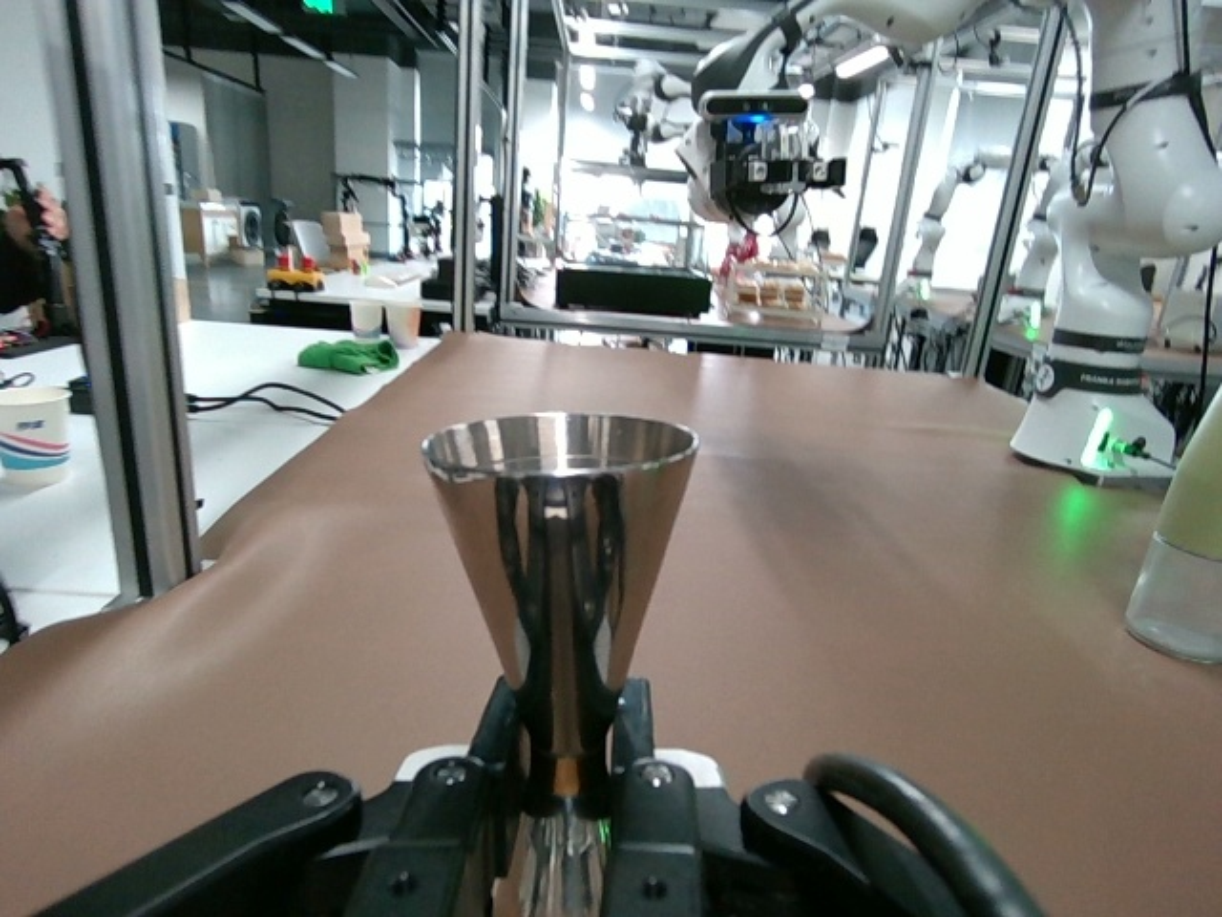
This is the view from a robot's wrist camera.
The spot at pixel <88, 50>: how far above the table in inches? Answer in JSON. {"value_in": 13.6}
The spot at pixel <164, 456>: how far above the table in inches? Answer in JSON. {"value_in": 4.3}
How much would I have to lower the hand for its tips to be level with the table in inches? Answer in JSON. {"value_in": 6.7}
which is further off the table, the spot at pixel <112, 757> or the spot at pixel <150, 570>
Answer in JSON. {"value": "spot at pixel <150, 570>"}
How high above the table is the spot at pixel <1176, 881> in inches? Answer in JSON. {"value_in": 0.0}
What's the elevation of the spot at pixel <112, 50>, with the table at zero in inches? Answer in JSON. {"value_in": 13.7}
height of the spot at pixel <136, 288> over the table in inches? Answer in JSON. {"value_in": 8.6}
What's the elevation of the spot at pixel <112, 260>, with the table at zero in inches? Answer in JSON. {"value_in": 9.2}
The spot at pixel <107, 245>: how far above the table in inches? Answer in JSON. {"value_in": 9.6}
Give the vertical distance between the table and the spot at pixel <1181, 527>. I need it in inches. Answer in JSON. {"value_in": 3.8}
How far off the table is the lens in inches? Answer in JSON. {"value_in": 11.1}
